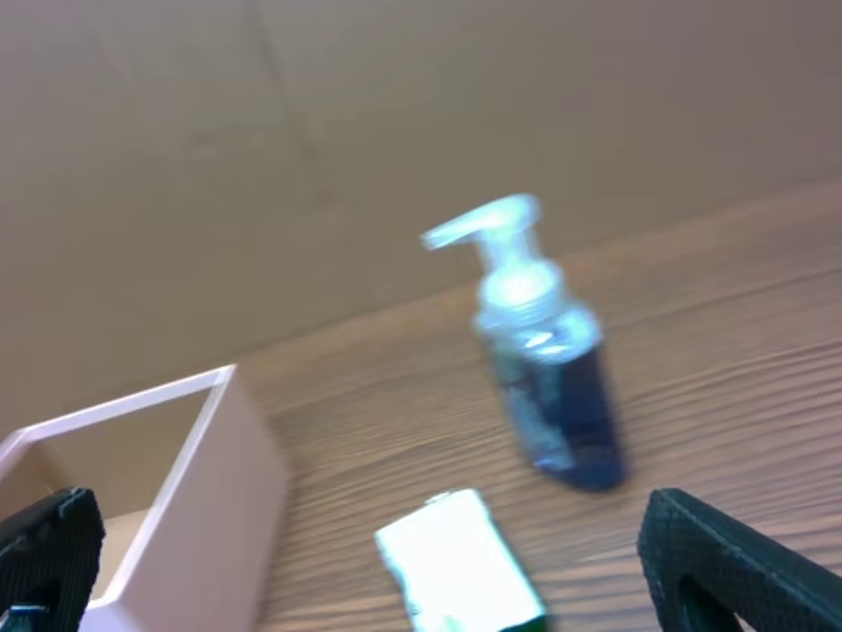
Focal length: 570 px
(1) Does the small blue spray bottle need to move down or up in the image so that it reaches the green packet?
Solution: down
(2) Looking at this shot, is the green packet on the right side of the fingertips? True or false?
Solution: True.
(3) Is the small blue spray bottle located left or right of the gripper in the camera view?
Solution: right
